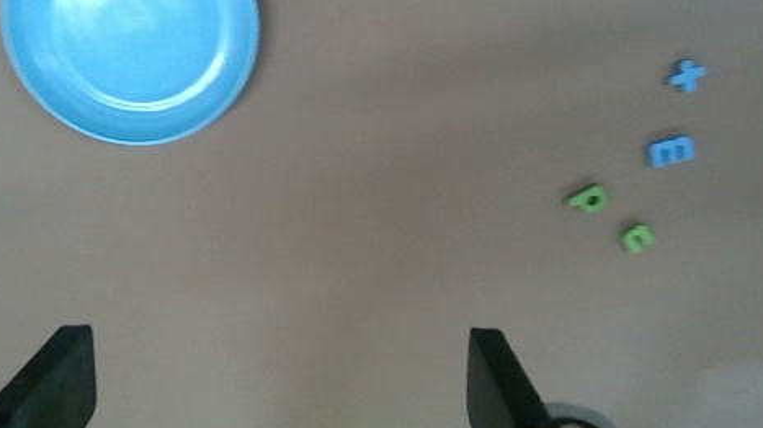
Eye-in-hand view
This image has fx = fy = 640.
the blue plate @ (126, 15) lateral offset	Left by 149 millimetres.
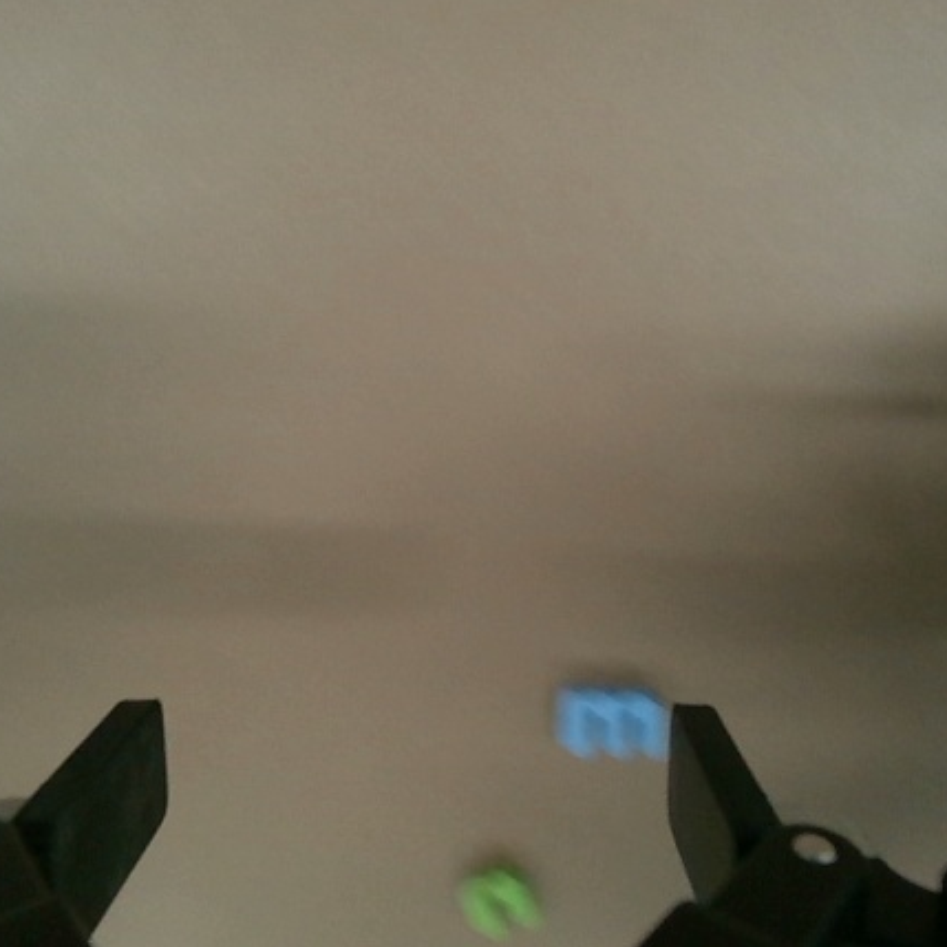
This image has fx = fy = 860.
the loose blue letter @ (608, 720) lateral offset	Right by 61 millimetres.
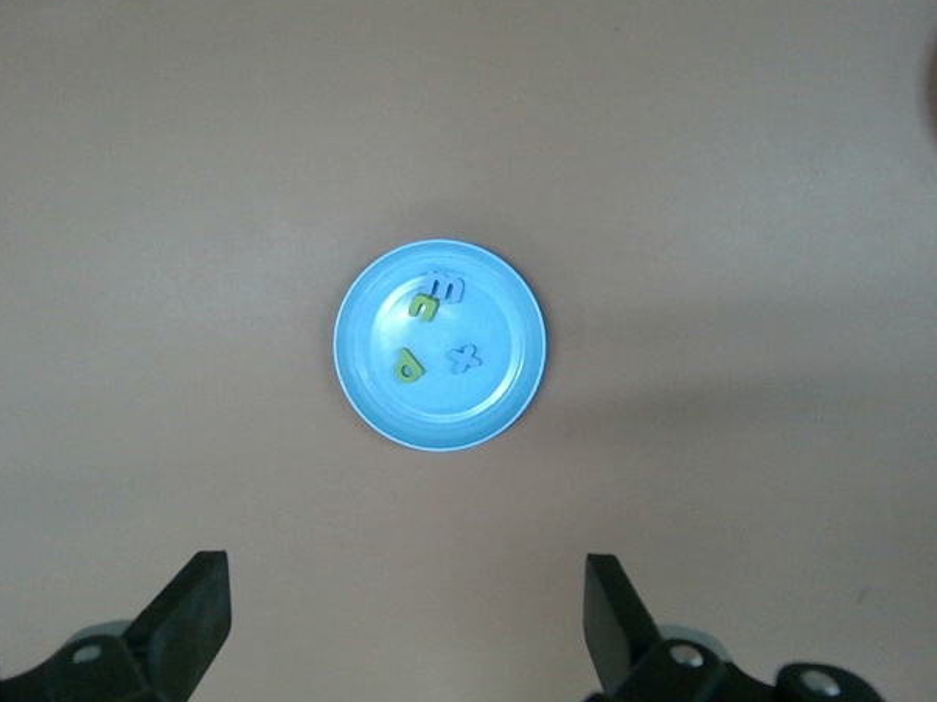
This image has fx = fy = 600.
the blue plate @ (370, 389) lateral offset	Left by 63 millimetres.
